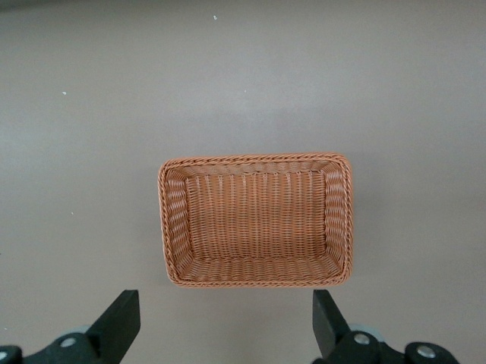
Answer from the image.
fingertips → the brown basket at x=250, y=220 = 16.6 inches.
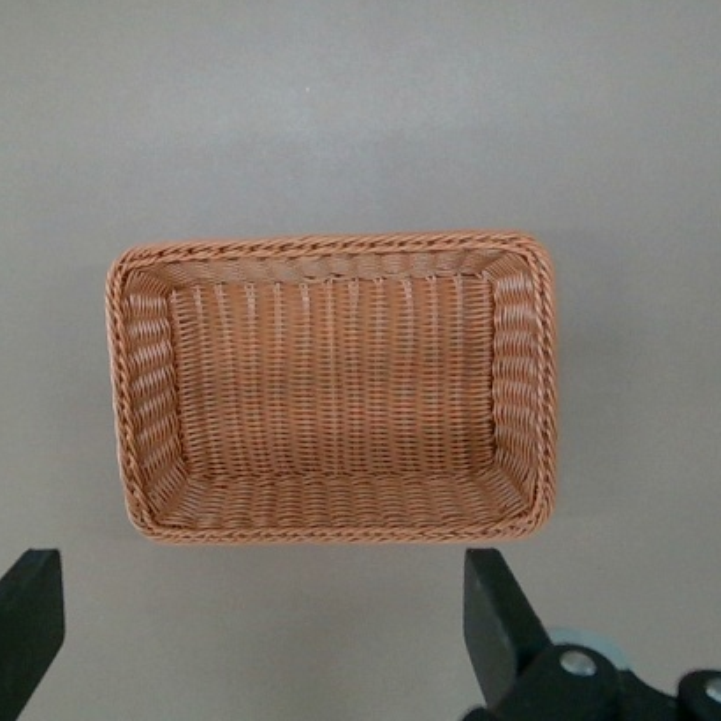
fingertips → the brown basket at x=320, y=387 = 16.6 inches.
